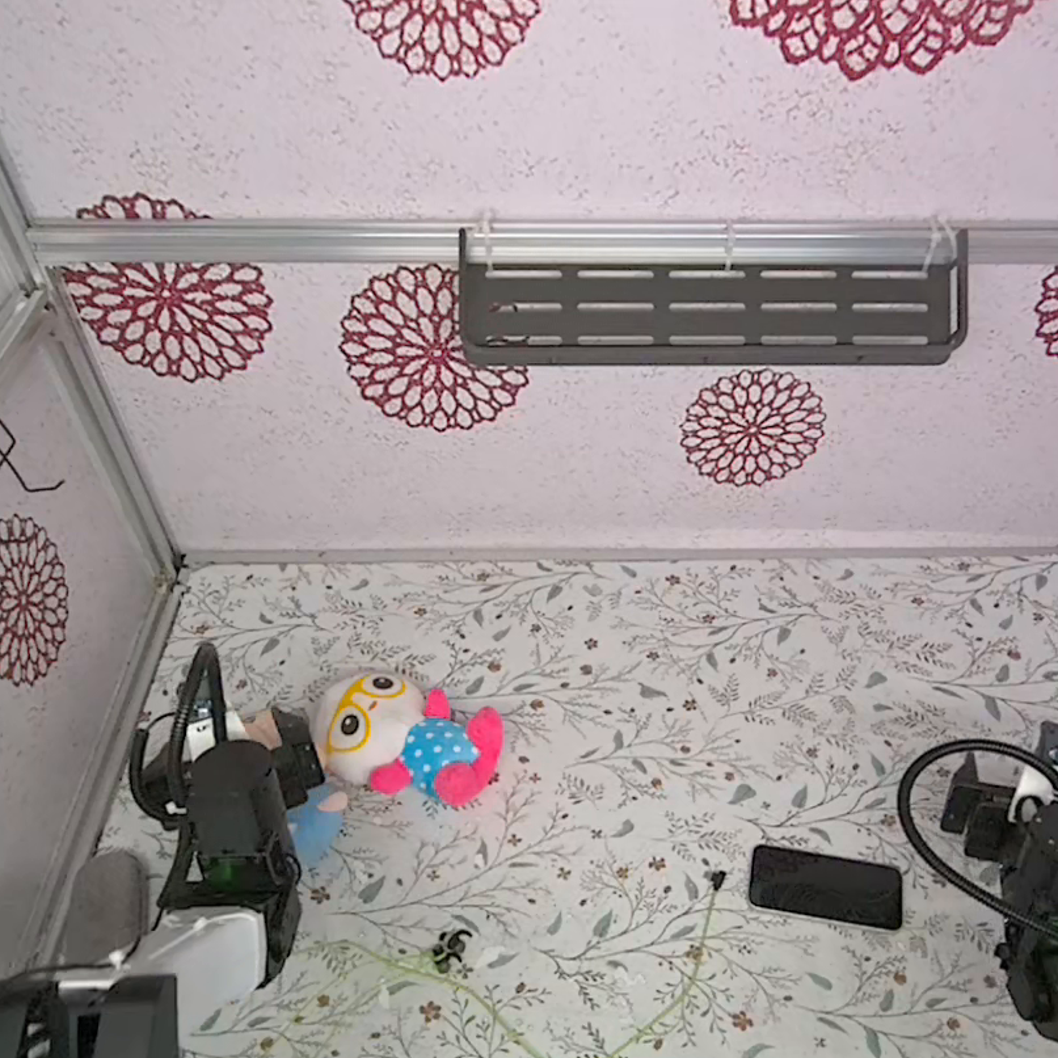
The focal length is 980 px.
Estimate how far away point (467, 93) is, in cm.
85.8
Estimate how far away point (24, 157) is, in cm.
89.8
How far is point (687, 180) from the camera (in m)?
0.920
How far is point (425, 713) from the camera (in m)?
1.013
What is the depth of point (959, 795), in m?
0.846
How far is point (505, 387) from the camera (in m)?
1.101
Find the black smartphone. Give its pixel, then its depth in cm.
(776, 873), 97.9 cm
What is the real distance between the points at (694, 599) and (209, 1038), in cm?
70.3
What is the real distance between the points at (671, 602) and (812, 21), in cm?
61.1
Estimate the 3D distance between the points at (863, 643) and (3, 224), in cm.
98.2
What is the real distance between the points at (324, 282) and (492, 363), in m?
0.193
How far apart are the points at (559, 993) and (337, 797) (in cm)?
28.3
